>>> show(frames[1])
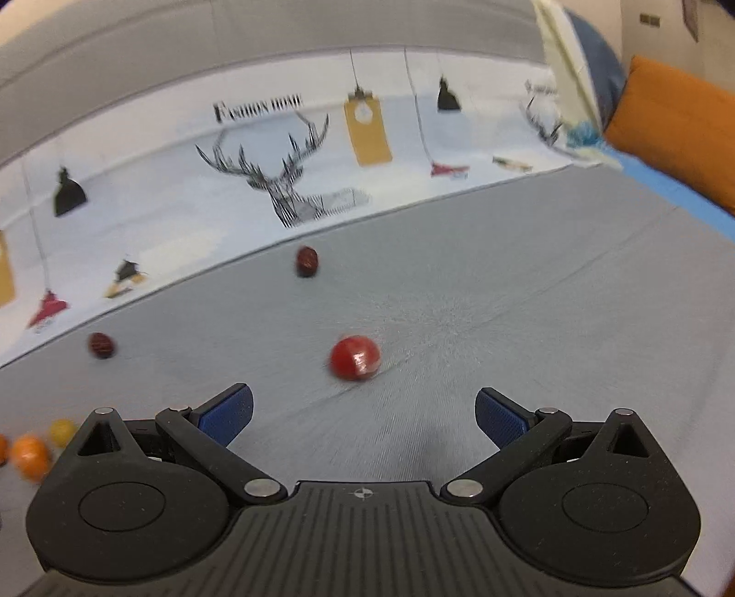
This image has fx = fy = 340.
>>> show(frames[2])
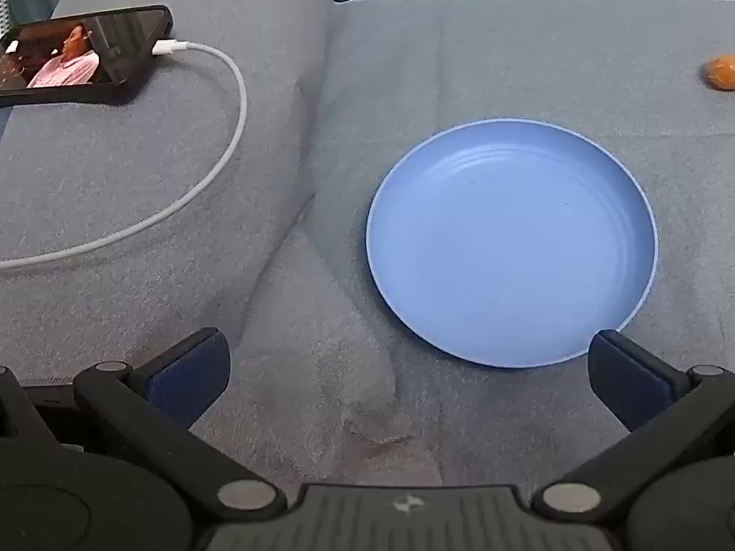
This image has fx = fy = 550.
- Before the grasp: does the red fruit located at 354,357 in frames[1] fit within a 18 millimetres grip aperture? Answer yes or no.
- No.
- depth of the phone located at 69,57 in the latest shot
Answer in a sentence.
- The phone located at 69,57 in the latest shot appears at a camera distance of 297 millimetres.
